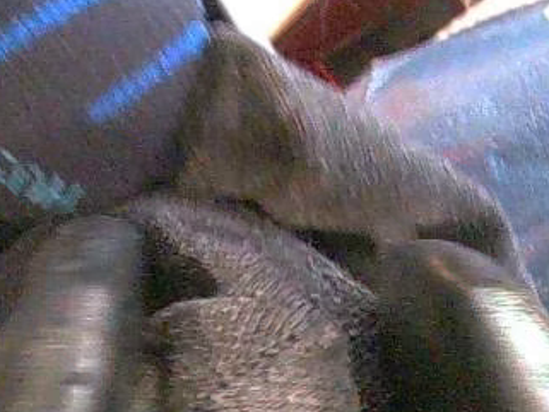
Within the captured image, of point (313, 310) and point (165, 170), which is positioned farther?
point (165, 170)

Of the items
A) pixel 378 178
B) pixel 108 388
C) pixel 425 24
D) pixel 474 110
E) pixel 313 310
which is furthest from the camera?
pixel 425 24

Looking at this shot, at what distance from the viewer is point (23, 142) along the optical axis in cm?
9.8

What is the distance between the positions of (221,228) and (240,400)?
29 mm

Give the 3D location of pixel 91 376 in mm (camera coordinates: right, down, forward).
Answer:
(-16, 15, 61)

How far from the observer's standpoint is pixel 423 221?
11.1 cm

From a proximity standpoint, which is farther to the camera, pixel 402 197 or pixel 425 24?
pixel 425 24

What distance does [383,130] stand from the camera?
0.363ft

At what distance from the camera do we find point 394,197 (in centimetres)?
10.9

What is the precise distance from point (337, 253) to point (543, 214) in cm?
28.4

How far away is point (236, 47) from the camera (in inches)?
4.51

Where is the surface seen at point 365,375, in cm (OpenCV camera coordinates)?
(1.1, 2.0, 8.4)

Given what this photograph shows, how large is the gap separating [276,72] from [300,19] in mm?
454

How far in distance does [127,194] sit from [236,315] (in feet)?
0.126

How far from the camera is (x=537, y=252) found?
368 mm

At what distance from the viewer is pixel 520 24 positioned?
0.393m

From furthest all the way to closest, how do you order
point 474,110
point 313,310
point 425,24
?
point 425,24
point 474,110
point 313,310

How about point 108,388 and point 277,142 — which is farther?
point 277,142

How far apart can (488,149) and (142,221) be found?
0.317m

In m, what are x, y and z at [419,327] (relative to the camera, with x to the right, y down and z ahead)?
(0.017, 0.014, 0.082)

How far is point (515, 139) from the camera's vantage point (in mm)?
369

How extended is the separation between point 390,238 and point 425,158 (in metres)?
0.014

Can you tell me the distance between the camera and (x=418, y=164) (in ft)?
0.365
